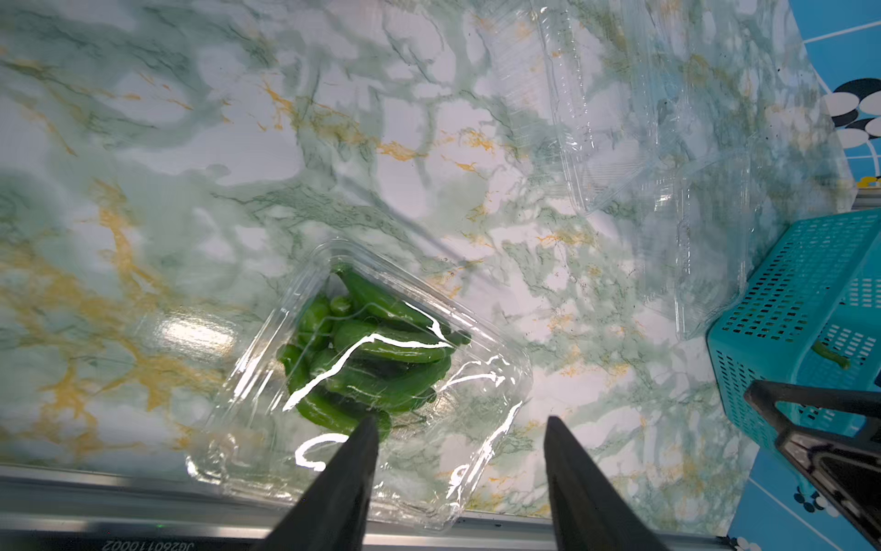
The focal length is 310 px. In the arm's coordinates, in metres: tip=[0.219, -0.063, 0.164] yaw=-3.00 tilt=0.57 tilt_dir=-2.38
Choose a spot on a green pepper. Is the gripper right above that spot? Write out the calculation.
Green pepper: at (353, 329)
Where the gripper would land: (367, 313)
Gap right in the picture ≈ -0.011 m
Gap up in the picture ≈ -0.007 m
Picture right, in the arm's axes = (cos(yaw), sin(yaw)) = (cos(-3.00), sin(-3.00)) = (-0.990, -0.141)
Picture up, in the arm's axes = (-sin(yaw), cos(yaw)) = (0.141, -0.990)
Move = gap right · picture right + gap up · picture up = -0.011 · (-0.990, -0.141) + (-0.007) · (0.141, -0.990) = (0.010, 0.008) m
Goal = tip + move = (0.219, -0.063) + (0.010, 0.008) = (0.229, -0.055) m
Length of the move = √(0.010² + 0.008²) = 0.013 m
Lined up (within 0.02 m)? 0.013 < 0.02, so yes
